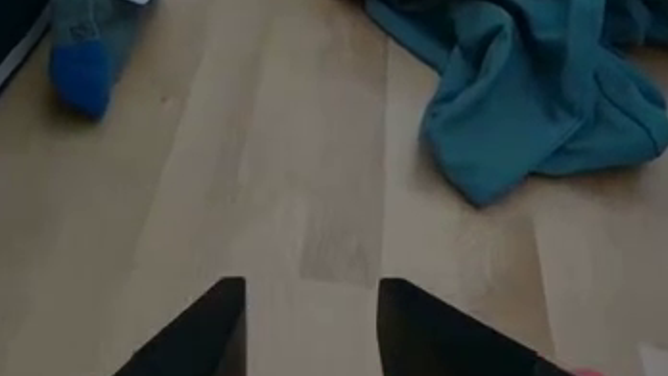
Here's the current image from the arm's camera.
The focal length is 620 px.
If you measured from the camera, how much farther would the surface at 294,116 be than the surface at 104,238?
=> around 0.084 m
Say the depth of the surface at 603,227.
=> around 0.379 m
Determine the distance from the surface at 603,227 to the surface at 294,116.
=> around 0.195 m
Measured from the camera, is the surface at 452,281 farther than the surface at 655,50? True or false?
=> false
Tell me: the surface at 116,361 or the surface at 244,110, which is nearer the camera?
=> the surface at 116,361
Estimate the distance that separates the surface at 116,361 and the surface at 244,110.
=> around 0.185 m
How far are the surface at 452,281 and the surface at 655,50 from each other?
=> around 0.294 m
